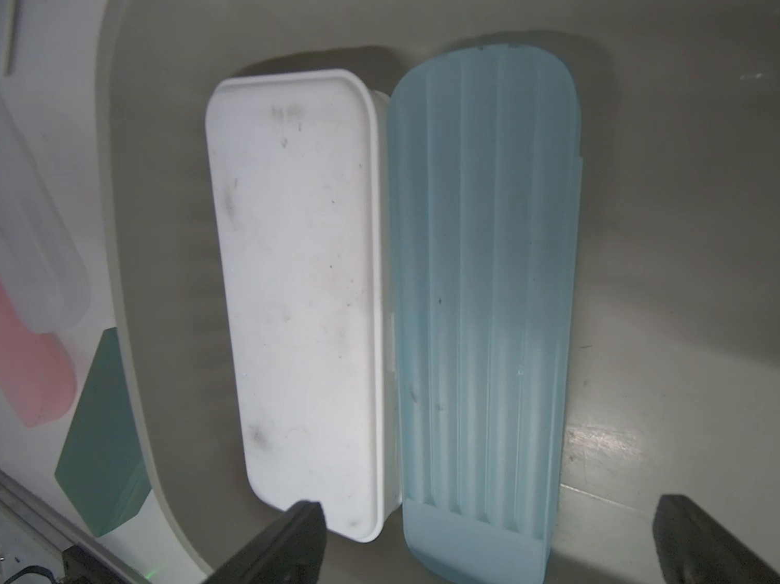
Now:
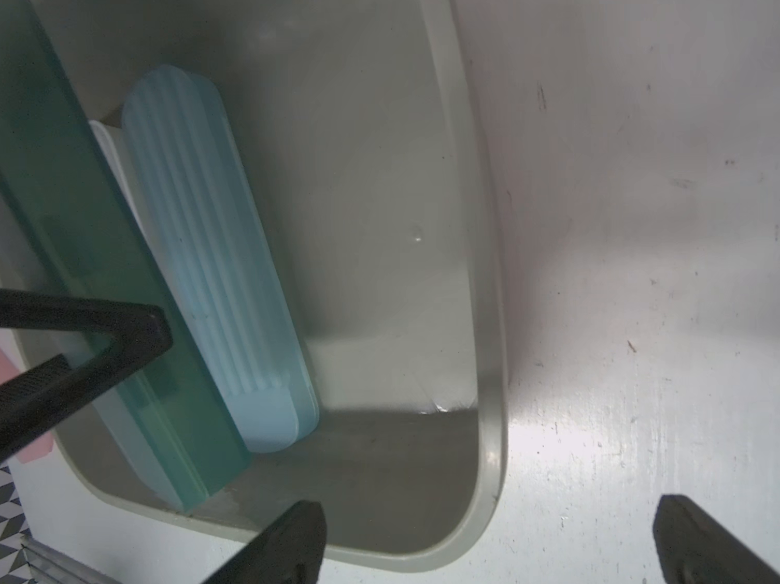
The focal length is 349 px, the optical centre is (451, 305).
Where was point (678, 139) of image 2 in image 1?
out of view
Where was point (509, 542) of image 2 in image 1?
out of view
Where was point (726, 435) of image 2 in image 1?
out of view
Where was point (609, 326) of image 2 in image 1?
out of view
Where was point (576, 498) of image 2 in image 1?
out of view
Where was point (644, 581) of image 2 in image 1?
out of view
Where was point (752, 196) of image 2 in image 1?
out of view
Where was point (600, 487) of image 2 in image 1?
out of view
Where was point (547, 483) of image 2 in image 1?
out of view
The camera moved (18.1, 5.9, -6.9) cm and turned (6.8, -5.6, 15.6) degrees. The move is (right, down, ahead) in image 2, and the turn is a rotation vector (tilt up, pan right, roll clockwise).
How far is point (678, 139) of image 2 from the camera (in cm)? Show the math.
In image 1: out of view, so can't triangulate
Estimated depth ≈ 13.1 cm
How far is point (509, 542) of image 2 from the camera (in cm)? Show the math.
In image 1: out of view, so can't triangulate
Estimated depth ≈ 19.2 cm
